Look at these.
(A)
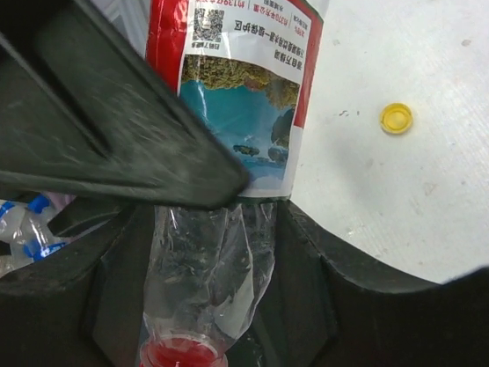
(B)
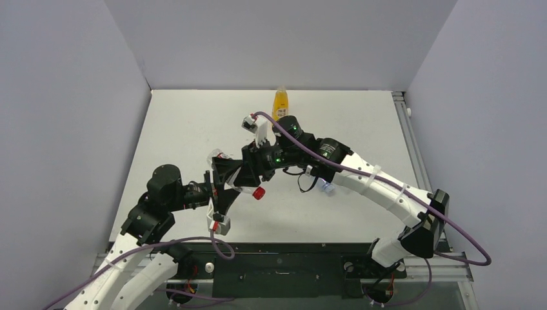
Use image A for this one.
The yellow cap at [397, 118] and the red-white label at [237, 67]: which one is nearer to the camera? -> The red-white label.
